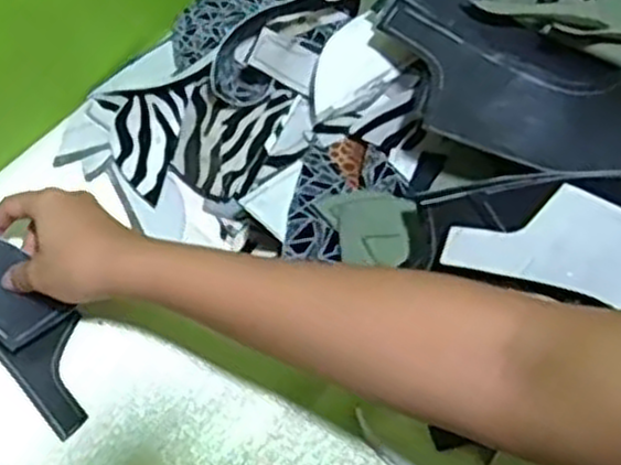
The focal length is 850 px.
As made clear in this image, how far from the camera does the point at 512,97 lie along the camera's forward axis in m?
0.556

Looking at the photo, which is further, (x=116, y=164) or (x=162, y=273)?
(x=116, y=164)

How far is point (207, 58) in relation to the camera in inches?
23.83

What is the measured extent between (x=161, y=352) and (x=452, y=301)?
228mm

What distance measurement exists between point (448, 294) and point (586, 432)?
0.088 m

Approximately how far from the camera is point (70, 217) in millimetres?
489

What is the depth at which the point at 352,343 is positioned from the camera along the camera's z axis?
429 mm

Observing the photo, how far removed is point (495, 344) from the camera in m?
0.402

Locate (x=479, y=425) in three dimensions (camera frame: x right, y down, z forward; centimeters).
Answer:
(7.3, 8.6, 40.6)

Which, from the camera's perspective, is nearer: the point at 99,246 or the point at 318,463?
the point at 99,246

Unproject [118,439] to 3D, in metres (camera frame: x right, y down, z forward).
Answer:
(-0.123, 0.132, 0.540)

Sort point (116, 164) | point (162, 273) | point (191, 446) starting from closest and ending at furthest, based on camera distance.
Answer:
1. point (162, 273)
2. point (191, 446)
3. point (116, 164)

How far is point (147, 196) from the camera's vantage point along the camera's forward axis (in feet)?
2.003

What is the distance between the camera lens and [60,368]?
55.5 cm

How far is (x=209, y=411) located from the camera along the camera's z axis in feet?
1.832

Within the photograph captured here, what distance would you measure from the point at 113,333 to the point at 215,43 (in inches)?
8.98

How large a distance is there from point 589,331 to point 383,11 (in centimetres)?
27.9

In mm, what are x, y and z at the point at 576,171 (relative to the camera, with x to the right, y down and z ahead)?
(159, -39, 549)

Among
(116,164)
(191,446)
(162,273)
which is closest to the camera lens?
(162,273)

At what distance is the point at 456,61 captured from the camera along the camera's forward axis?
1.844ft

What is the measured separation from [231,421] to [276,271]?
0.151m

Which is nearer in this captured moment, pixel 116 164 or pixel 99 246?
pixel 99 246

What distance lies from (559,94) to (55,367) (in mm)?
367
